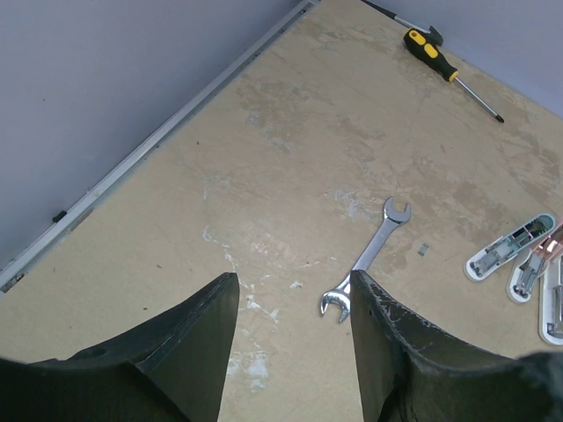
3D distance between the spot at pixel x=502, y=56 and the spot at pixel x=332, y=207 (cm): 40
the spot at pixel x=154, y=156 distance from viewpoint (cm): 44
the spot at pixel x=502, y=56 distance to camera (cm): 57
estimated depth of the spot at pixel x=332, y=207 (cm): 44
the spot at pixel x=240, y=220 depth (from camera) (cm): 42
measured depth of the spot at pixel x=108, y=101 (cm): 41
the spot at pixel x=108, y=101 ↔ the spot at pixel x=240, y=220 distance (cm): 18
